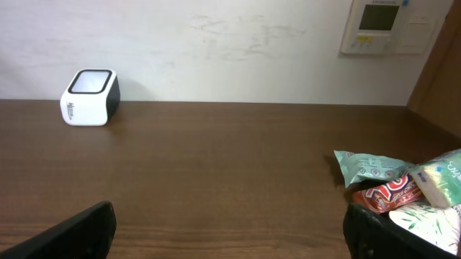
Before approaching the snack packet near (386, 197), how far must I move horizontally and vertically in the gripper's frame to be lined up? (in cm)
Right by 19.7 cm, then down by 12.8 cm.
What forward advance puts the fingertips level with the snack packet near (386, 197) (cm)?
15.8 cm.
